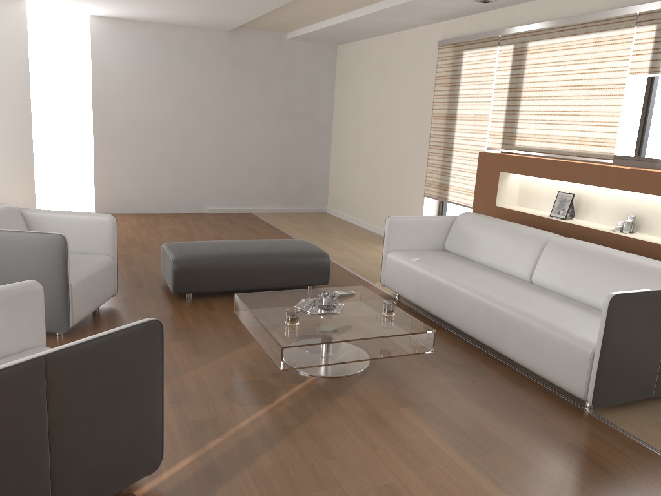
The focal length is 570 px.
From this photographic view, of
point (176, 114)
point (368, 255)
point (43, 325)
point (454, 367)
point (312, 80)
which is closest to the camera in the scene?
point (43, 325)

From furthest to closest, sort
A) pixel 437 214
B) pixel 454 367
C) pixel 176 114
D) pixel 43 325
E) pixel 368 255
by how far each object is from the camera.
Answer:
pixel 176 114, pixel 437 214, pixel 368 255, pixel 454 367, pixel 43 325

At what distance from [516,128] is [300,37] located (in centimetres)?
399

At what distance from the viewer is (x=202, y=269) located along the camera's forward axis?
14.1 ft

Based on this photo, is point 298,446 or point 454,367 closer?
point 298,446

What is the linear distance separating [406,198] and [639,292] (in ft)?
13.6

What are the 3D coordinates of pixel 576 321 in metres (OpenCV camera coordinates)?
(1.38, 0.41, 3.20)

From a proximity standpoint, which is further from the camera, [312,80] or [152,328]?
[312,80]

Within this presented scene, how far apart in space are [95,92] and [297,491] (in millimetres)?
6615

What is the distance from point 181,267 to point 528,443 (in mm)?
2686

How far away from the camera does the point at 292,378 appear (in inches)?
124

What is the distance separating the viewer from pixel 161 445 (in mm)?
2181

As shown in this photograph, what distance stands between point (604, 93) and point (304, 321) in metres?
2.89

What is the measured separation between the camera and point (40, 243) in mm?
3315

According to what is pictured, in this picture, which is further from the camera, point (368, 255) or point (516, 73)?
point (368, 255)

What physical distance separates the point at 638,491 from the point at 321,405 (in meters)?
1.42

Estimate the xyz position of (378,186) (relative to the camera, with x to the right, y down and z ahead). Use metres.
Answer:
(0.63, -0.80, 7.50)

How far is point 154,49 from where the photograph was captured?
24.7ft

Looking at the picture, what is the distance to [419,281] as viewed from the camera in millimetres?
4296

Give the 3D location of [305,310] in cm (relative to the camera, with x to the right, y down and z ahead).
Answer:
(-14, 37, 332)

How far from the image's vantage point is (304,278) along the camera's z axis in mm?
4656

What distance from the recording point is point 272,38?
26.6 feet

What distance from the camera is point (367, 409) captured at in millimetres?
2858
